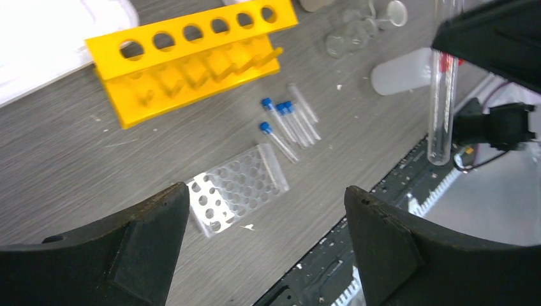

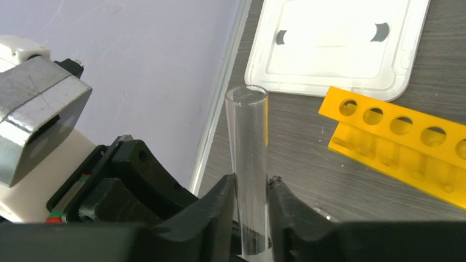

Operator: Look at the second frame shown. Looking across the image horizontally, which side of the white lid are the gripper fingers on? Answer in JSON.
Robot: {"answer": "left"}
